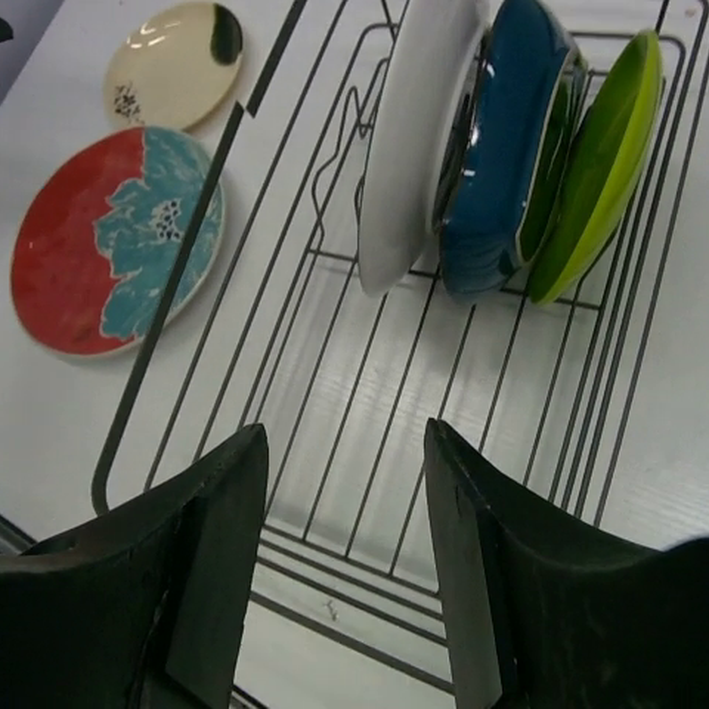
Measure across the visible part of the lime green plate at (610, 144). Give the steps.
Actual size ≈ 12.9 cm
Edge pixels: (562, 293), (650, 30)
Apparent size = sqrt((650 - 562)^2 + (293 - 30)^2) = 277 px
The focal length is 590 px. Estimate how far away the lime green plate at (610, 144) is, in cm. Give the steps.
Depth = focal length * actual size / apparent size = 590 * 12.9 / 277 = 27.5 cm
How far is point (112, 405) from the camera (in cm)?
46.2
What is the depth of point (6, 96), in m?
0.644
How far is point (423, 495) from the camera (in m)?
0.363
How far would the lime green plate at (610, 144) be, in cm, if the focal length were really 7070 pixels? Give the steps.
Depth = focal length * actual size / apparent size = 7070 * 12.9 / 277 = 329.3 cm
